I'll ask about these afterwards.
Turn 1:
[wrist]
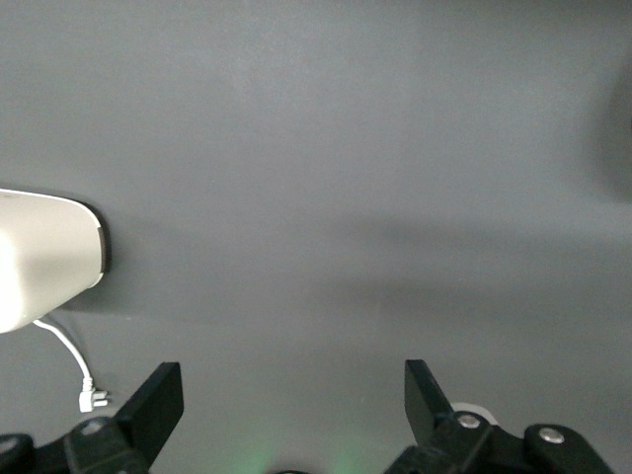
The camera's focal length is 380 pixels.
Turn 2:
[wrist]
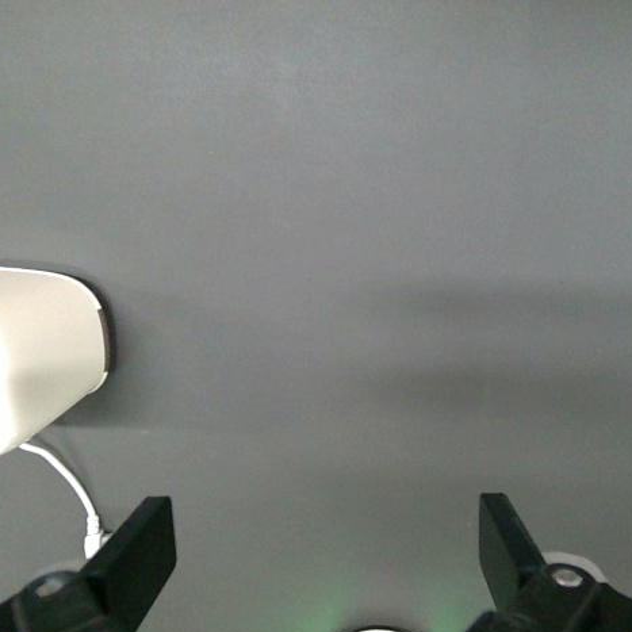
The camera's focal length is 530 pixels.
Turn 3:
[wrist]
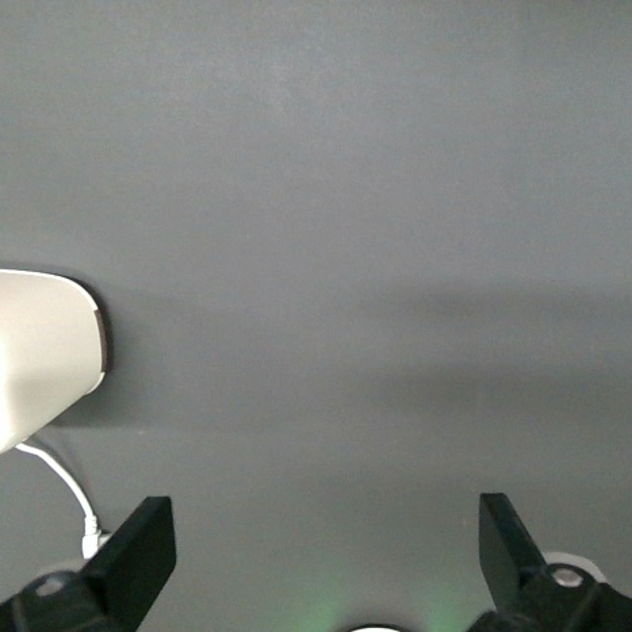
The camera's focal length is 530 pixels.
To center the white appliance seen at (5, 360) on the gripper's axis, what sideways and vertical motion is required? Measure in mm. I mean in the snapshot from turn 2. left: 262 mm, up: 19 mm
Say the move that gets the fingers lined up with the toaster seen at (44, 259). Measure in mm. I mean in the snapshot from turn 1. left: 302 mm, up: 18 mm
